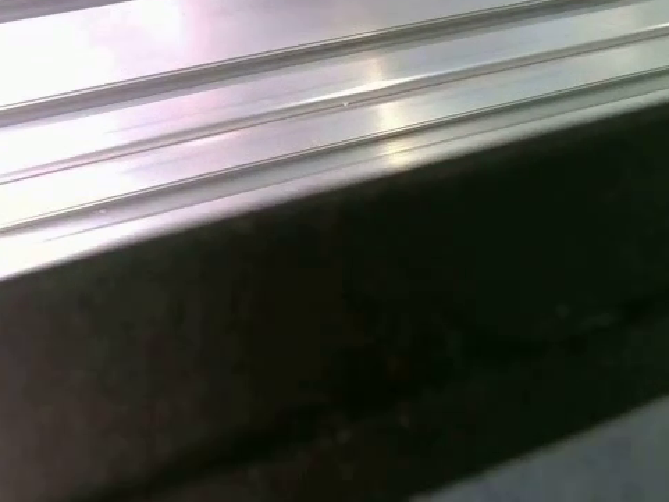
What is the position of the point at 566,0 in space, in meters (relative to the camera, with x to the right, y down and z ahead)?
(0.093, -0.100, 0.221)

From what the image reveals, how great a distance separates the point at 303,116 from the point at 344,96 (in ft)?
0.055

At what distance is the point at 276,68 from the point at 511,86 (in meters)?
0.088

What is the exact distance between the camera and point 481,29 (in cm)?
21.4

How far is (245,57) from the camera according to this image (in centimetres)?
19.9

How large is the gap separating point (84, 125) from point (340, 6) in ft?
0.331

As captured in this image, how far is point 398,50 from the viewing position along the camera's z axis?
20.7 centimetres

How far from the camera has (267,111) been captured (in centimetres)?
19.6

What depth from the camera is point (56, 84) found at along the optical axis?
0.186m

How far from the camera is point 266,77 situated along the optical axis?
19.9 cm

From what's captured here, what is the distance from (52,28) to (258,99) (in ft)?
0.239

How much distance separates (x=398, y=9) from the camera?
0.211 m

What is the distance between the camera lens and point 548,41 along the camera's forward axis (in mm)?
217

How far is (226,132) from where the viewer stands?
193 mm

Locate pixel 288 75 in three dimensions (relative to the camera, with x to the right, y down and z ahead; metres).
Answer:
(-0.016, -0.062, 0.200)

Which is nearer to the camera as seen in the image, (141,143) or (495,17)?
(141,143)

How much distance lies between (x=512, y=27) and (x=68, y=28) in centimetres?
16.2

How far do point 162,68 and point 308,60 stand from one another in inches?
2.01

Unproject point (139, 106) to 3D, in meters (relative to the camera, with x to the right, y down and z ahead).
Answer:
(-0.066, -0.049, 0.190)

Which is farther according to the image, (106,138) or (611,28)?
(611,28)

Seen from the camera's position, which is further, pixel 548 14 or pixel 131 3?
pixel 548 14
